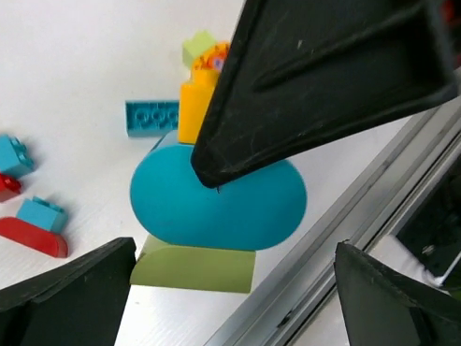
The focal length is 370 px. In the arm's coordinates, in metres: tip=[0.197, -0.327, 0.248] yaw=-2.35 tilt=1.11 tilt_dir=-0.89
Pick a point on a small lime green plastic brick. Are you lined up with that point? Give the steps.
Small lime green plastic brick: at (194, 46)
Spot straight below the gripper: (232, 249)
Error right in the image ≈ -0.011 m
Error up in the image ≈ 0.231 m
Image right, in the arm's axes = (cos(yaw), sin(yaw)) = (cos(-2.35), sin(-2.35)) = (-0.703, -0.711)
Image up, in the arm's axes = (-sin(yaw), cos(yaw)) = (0.711, -0.703)
Move = error right × image right + error up × image up = -0.011 × (-0.703, -0.711) + 0.231 × (0.711, -0.703) = (0.172, -0.155) m
Goal = tip + move = (0.197, -0.327) + (0.172, -0.155) = (0.369, -0.482) m
Distance to move = √(0.172² + (-0.155)²) = 0.232 m
Lined up (within 0.02 m)? 0.232 ≥ 0.02, so no
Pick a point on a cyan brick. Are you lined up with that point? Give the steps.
Cyan brick: at (40, 213)
Spot straight below the gripper: (232, 249)
Error right in the image ≈ -0.140 m
Error up in the image ≈ 0.048 m
Image right, in the arm's axes = (cos(yaw), sin(yaw)) = (cos(-2.35), sin(-2.35)) = (-0.703, -0.711)
Image up, in the arm's axes = (-sin(yaw), cos(yaw)) = (0.711, -0.703)
Move = error right × image right + error up × image up = -0.140 × (-0.703, -0.711) + 0.048 × (0.711, -0.703) = (0.133, 0.066) m
Goal = tip + move = (0.197, -0.327) + (0.133, 0.066) = (0.330, -0.261) m
Distance to move = √(0.133² + 0.066²) = 0.148 m
Lined up (within 0.02 m)? 0.148 ≥ 0.02, so no
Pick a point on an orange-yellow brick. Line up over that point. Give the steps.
Orange-yellow brick: at (196, 92)
Spot straight below the gripper: (232, 249)
Error right in the image ≈ -0.019 m
Error up in the image ≈ 0.051 m
Image right, in the arm's axes = (cos(yaw), sin(yaw)) = (cos(-2.35), sin(-2.35)) = (-0.703, -0.711)
Image up, in the arm's axes = (-sin(yaw), cos(yaw)) = (0.711, -0.703)
Move = error right × image right + error up × image up = -0.019 × (-0.703, -0.711) + 0.051 × (0.711, -0.703) = (0.050, -0.022) m
Goal = tip + move = (0.197, -0.327) + (0.050, -0.022) = (0.247, -0.349) m
Distance to move = √(0.050² + (-0.022)²) = 0.055 m
Lined up to begin with (within 0.02 m)? 0.055 ≥ 0.02, so no
